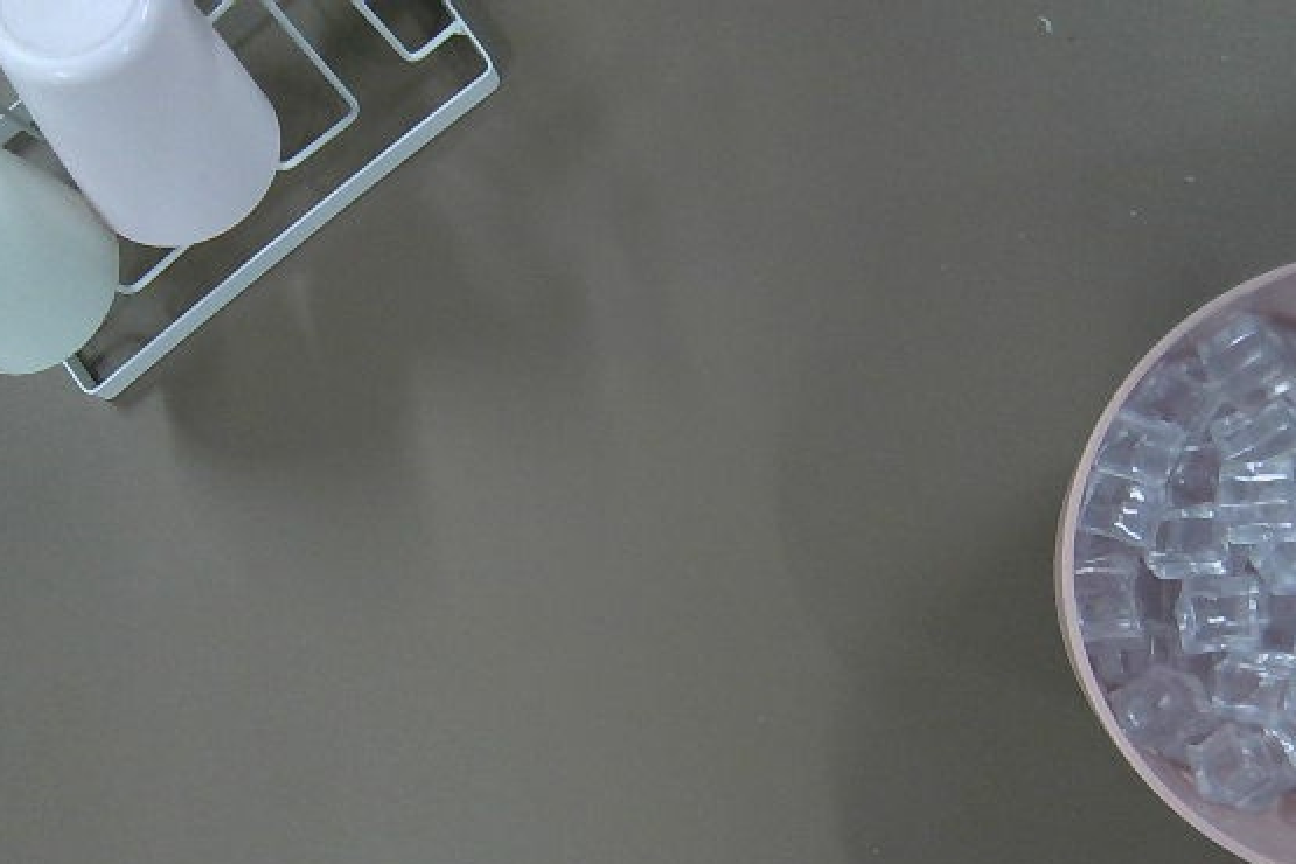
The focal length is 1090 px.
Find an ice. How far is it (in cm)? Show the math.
Position in the image: (1236, 764)
Edge pixels: (1212, 735), (1265, 806)
Size in pixels = sqrt((1265 - 1212)^2 + (806 - 735)^2) = 89 px
Physical size ≈ 3.0 cm
Distance = focal length * physical size / size in pixels = 1090 * 3.0 / 89 = 36.7 cm
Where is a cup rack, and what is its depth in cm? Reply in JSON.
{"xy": [416, 47], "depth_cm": 47.2}
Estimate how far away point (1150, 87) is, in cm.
43.1
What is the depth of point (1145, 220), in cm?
43.0
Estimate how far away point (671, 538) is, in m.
0.45
